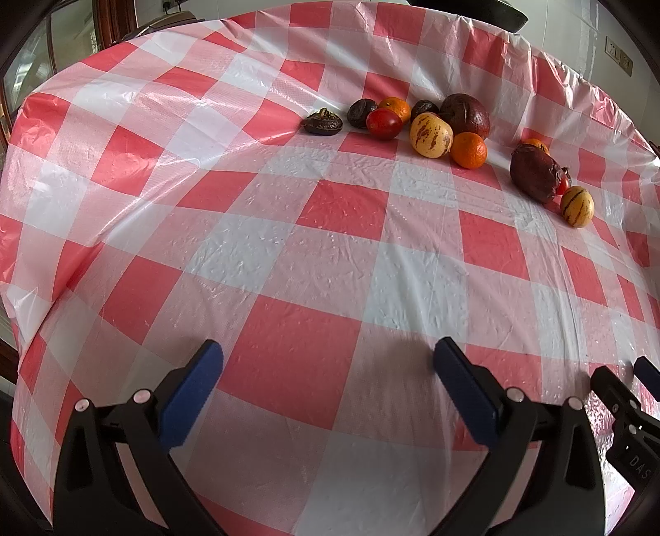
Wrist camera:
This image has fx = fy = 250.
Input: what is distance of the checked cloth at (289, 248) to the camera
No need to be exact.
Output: 150 mm
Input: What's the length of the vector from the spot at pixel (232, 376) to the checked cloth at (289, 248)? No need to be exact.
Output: 80 mm
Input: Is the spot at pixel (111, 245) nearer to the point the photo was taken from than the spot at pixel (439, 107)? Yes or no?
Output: Yes
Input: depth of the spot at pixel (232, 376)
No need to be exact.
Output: 105 mm
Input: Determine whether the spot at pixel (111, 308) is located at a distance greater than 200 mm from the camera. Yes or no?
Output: No
